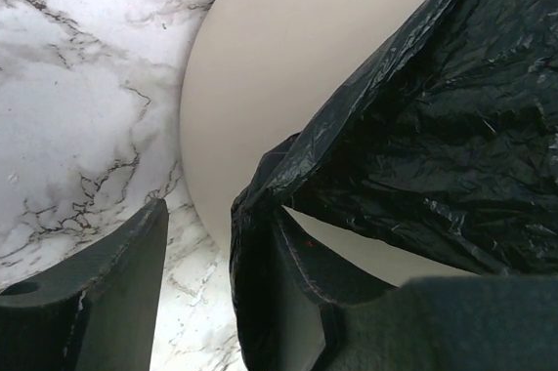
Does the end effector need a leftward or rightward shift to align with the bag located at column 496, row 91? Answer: From what I can see, right.
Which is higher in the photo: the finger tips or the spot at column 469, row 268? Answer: The finger tips are higher in the photo.
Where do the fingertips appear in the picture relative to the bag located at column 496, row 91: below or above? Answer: The fingertips appear below the bag located at column 496, row 91 in the picture.
